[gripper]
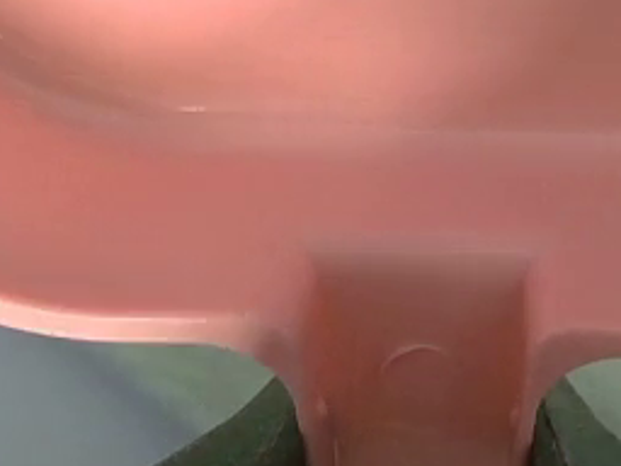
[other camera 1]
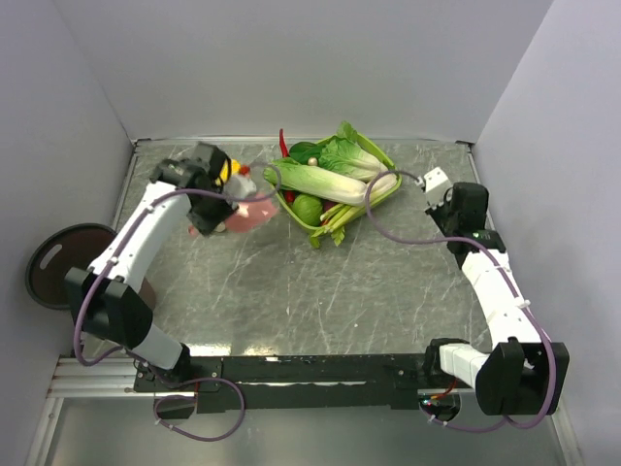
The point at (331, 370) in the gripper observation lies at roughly 11.3 cm from the camera.
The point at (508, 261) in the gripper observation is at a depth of 10.5 cm.
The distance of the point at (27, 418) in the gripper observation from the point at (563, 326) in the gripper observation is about 43.8 cm.
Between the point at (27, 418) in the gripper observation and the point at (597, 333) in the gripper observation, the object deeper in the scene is the point at (27, 418) in the gripper observation.
